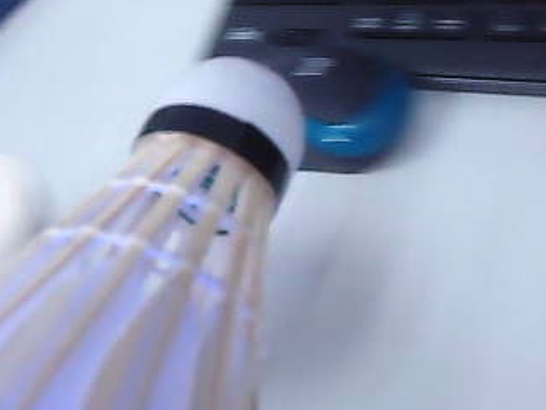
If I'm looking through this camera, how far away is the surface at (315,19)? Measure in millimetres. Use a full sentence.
From the lens, the surface at (315,19) is about 358 mm away.
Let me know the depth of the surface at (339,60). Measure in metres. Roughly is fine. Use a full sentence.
From where the picture was taken, the surface at (339,60) is about 0.31 m away.
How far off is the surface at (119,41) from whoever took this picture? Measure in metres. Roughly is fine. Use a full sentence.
The camera sees the surface at (119,41) at a depth of 0.46 m.
